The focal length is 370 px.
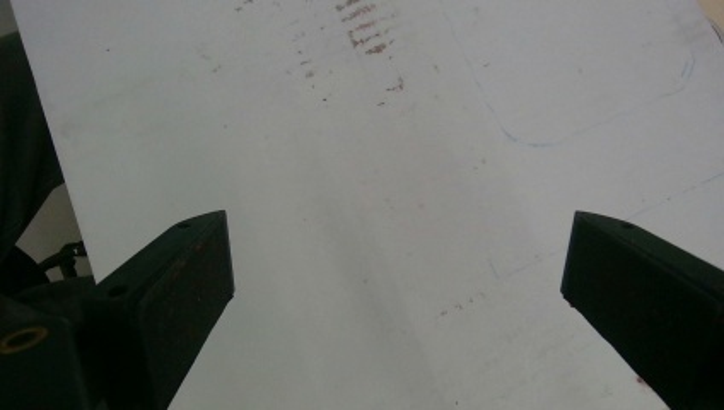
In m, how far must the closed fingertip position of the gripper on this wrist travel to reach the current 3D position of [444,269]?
0.16

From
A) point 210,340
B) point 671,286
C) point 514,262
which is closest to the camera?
point 671,286

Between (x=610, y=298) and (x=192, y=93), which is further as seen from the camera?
(x=192, y=93)

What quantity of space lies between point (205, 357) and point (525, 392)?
0.21 m

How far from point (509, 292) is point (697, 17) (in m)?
0.28

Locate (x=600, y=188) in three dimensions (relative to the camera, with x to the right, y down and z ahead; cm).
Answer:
(17.8, -1.3, 27.3)

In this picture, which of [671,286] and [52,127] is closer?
[671,286]

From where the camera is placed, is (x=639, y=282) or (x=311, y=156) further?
(x=311, y=156)

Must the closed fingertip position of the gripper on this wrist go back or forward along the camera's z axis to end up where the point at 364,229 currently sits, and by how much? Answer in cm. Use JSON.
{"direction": "forward", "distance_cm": 14.5}

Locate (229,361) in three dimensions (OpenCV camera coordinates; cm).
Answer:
(-8.5, 10.1, 23.9)

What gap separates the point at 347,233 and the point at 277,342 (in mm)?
85

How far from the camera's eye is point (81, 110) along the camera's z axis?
26.0 cm

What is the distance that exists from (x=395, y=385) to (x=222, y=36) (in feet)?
0.91

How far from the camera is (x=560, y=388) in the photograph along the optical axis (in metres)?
0.25

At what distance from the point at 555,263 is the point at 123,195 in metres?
0.30

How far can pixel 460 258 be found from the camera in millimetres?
258

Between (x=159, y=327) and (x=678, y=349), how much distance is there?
0.09 m

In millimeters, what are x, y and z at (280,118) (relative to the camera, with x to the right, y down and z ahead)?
(-57, -63, 267)

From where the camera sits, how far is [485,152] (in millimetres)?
272

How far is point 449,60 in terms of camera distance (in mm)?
282

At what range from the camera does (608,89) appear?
11.28 inches

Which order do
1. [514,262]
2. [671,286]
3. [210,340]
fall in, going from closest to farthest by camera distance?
[671,286] → [210,340] → [514,262]

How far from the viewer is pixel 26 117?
397 mm

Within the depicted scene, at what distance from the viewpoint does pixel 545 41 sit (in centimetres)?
29.0

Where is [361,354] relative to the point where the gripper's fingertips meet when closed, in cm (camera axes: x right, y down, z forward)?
(-0.9, 9.0, 13.2)

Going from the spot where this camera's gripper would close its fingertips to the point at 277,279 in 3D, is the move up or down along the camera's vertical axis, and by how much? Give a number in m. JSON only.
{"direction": "down", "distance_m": 0.041}

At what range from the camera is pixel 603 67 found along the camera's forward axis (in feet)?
0.95
